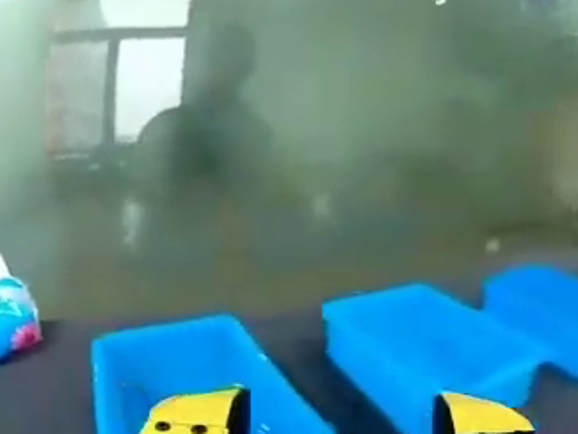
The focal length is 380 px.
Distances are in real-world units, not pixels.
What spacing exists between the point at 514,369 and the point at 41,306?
48.7 cm

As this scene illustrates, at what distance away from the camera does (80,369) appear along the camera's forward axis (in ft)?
0.951

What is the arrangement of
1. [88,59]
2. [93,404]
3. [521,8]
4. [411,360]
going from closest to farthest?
1. [93,404]
2. [411,360]
3. [88,59]
4. [521,8]

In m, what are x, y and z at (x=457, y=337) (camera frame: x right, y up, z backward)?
(0.147, -0.106, -0.297)

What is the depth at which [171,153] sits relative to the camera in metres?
0.395

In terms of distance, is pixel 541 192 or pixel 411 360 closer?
pixel 411 360

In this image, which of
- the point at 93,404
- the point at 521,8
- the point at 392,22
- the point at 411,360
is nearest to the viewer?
the point at 93,404

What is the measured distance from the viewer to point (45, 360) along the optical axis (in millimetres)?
295

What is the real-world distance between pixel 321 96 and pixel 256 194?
138 mm

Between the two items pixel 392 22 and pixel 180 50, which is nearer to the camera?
pixel 180 50

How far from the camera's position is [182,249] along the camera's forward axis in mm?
422

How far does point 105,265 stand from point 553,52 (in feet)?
2.643

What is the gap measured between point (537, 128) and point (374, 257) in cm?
39.6

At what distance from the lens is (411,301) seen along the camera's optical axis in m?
0.347

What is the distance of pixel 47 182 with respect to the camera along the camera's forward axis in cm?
35.5

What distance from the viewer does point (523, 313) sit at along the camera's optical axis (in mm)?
313

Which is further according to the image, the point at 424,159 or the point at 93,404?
the point at 424,159

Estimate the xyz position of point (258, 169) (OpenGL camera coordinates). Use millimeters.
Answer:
(-35, 54, -430)

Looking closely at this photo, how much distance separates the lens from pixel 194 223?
421 mm

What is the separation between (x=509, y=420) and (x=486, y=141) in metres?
0.546

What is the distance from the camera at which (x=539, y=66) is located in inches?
20.93

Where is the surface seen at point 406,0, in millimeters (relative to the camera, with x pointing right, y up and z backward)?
(146, 296, -433)

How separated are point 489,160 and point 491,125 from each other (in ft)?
0.192
